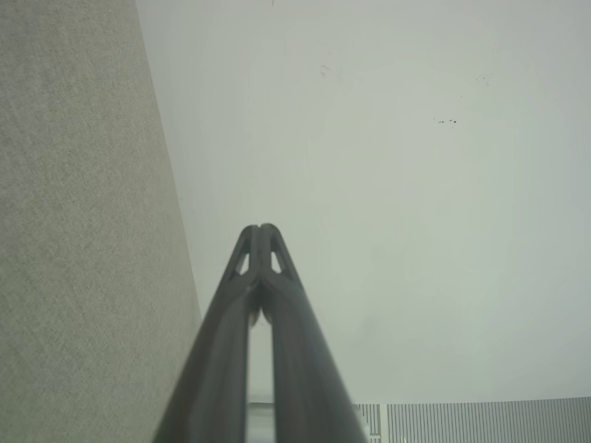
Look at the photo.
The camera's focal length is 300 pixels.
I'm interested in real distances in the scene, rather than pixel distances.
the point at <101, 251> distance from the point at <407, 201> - 65.3cm
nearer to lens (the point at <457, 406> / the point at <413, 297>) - the point at <413, 297>
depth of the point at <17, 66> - 14.4cm
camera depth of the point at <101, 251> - 22.5cm
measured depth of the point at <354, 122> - 60.5cm
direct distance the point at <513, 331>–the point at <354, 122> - 84.3cm
